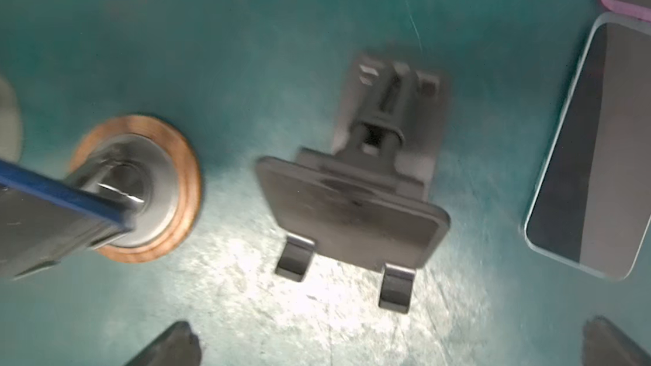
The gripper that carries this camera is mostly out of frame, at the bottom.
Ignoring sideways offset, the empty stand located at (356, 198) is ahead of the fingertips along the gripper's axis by 50 millimeters.
